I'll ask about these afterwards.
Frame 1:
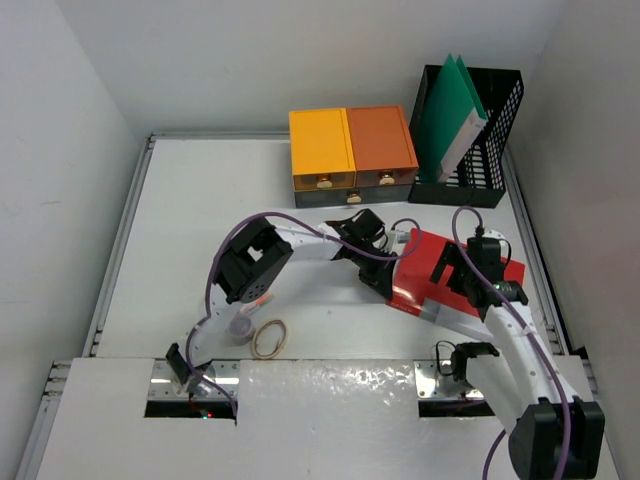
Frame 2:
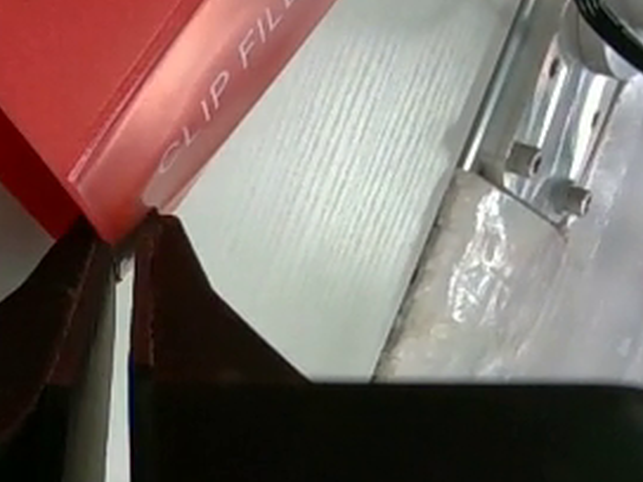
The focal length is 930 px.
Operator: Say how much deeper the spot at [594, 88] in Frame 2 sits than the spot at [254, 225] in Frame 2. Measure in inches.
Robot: ~5.1in
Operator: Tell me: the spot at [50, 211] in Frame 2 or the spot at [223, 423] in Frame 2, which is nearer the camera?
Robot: the spot at [223, 423] in Frame 2
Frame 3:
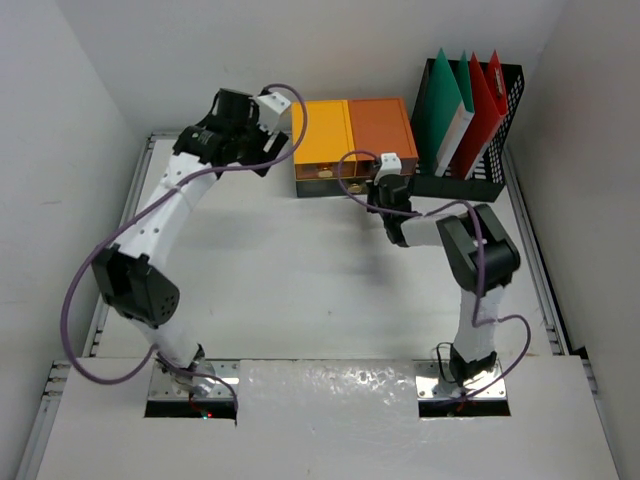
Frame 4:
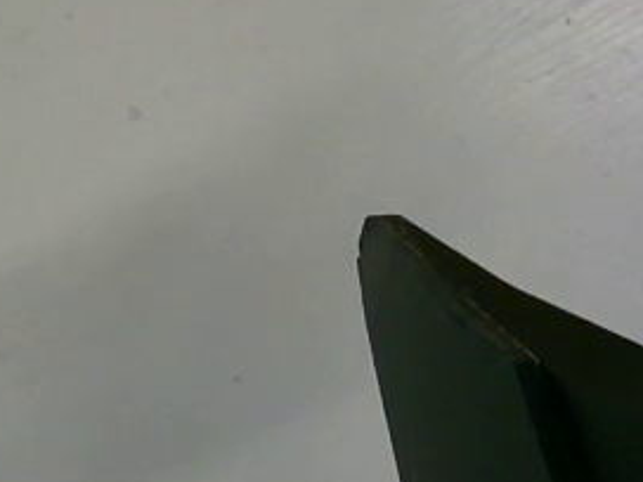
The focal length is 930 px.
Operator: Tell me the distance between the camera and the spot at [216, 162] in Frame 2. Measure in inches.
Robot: ~6.8in
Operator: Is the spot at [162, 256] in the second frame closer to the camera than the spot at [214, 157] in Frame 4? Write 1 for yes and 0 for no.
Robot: 1
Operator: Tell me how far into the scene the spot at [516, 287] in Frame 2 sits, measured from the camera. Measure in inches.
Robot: ~13.5in
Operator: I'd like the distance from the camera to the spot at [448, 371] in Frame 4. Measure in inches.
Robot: ~4.4in
